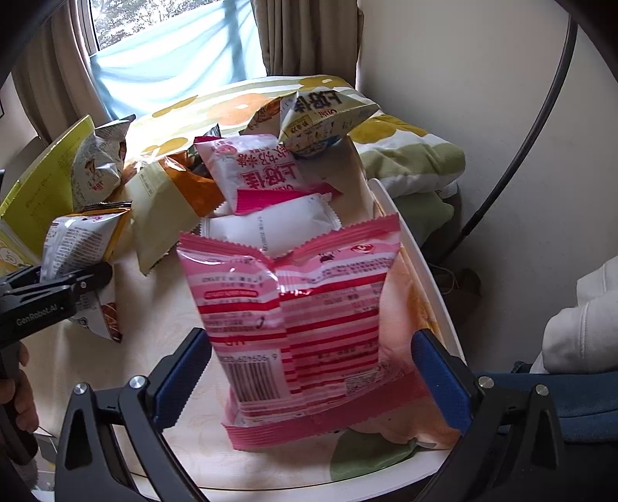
Prompt: Estimate depth: the surface at column 375, row 296. Use meters. Reply in plain English.
Response: 0.088 m, roughly.

Prompt: Length of the straight line joining the surface at column 281, row 177 and the surface at column 226, row 418? Use meters. Reply in plain English.
Response: Around 0.186 m.

Prompt: Please report the distance between the lens and the surface at column 226, row 418. Use meters. Reply in plain English.
Response: The camera is 0.112 m from the surface at column 226, row 418.

Prompt: How far does the camera sit from the surface at column 394, row 80? Use meters. Reply in plain English.
Response: It's 0.723 m away.

Prompt: How far away from the viewer does the surface at column 281, row 177 sit? Use meters. Reply in plain English.
Response: Close to 0.193 m.

Prompt: So is the surface at column 216, row 277 further from the camera than 0.056 m, would you say?
Response: Yes

Prompt: What depth would a depth sensor at the camera report for the surface at column 156, row 217? Use meters. Reply in plain English.
Response: Estimated at 0.160 m.

Prompt: Compute the depth of the surface at column 452, row 383 in camera coordinates. Use meters. Reply in plain English.
Response: 0.064 m or so.

